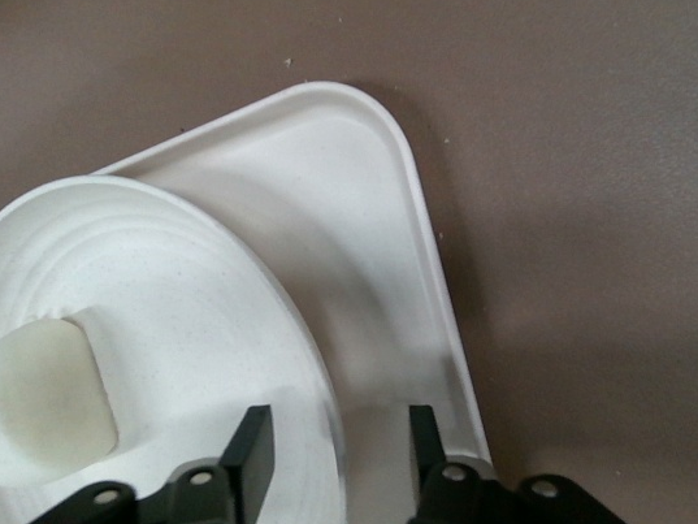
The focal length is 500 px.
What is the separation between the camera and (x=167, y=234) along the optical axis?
19.7cm

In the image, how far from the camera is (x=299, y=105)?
0.558ft

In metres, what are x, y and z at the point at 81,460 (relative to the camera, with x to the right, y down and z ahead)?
(-0.104, 0.078, 0.202)

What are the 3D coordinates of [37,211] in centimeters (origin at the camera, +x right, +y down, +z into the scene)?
(-12.2, -2.0, 20.1)

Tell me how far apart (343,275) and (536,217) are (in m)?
0.065

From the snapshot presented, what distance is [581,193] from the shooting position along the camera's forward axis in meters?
0.144

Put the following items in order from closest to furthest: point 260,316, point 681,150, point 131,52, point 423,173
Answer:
point 681,150 < point 423,173 < point 260,316 < point 131,52

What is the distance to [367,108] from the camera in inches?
6.27

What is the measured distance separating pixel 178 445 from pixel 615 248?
178mm

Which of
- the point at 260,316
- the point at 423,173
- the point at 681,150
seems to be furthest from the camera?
the point at 260,316

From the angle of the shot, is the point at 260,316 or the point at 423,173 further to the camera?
the point at 260,316

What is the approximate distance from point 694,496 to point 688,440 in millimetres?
16

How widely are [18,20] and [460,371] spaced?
0.247 m

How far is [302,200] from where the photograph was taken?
176 mm

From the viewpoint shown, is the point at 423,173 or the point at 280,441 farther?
the point at 280,441

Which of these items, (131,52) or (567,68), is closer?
(567,68)

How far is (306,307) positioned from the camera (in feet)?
0.588

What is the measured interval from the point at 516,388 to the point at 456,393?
0.062ft

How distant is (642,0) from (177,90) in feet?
0.536

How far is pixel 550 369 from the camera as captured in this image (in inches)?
5.98

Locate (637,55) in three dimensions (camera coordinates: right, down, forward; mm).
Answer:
(81, -58, 135)

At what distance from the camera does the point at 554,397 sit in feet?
0.499

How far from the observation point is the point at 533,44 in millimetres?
145
